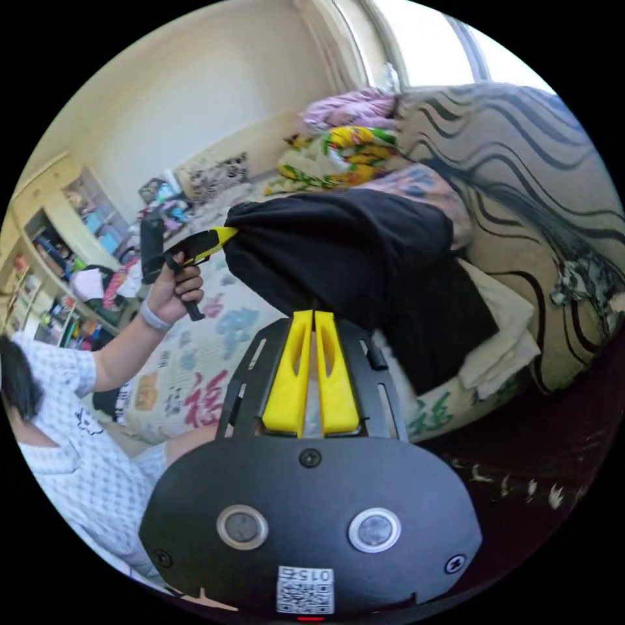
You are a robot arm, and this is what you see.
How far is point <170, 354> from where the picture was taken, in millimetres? 553 millimetres
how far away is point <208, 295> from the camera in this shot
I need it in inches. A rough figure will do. 26 inches
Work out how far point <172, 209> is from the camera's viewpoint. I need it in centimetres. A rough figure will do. 143 centimetres
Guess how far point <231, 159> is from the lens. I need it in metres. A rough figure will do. 1.31 metres
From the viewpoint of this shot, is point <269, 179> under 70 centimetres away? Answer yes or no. no
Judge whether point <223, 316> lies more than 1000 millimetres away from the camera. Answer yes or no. no
